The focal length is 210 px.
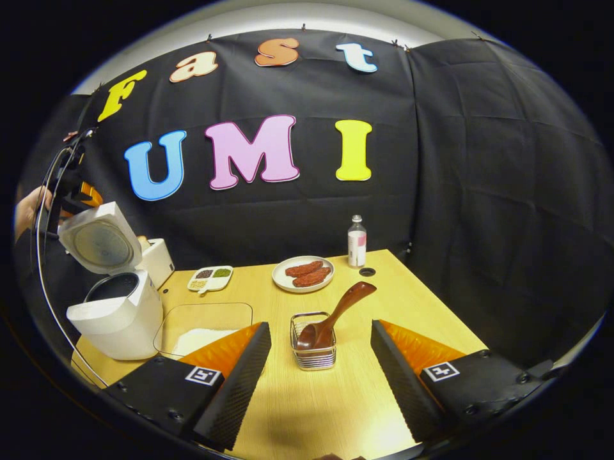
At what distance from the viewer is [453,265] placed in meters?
0.739

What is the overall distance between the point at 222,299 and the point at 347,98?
987 millimetres

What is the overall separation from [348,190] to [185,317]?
0.792m

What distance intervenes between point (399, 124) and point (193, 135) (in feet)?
2.964

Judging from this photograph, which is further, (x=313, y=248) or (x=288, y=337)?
(x=313, y=248)

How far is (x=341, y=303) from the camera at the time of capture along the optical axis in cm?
28.1

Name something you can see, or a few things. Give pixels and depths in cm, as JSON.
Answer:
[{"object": "chopstick holder", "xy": [313, 348], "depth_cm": 27.4}, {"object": "wooden spoon", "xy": [337, 312], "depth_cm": 28.8}]

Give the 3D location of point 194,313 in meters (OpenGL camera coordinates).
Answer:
(-0.324, -0.263, -0.470)

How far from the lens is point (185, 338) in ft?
1.183

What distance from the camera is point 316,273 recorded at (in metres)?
0.630

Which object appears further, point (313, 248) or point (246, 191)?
point (313, 248)

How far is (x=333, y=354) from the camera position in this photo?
0.925 feet

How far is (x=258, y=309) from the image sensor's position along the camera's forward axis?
0.495 meters

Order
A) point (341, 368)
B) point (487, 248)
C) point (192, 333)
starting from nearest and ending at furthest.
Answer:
point (341, 368)
point (192, 333)
point (487, 248)

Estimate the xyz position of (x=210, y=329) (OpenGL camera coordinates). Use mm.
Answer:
(-240, -272, -402)

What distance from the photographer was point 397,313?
0.412 meters

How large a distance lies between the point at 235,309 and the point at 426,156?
1035 millimetres

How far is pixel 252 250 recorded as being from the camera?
0.839 m
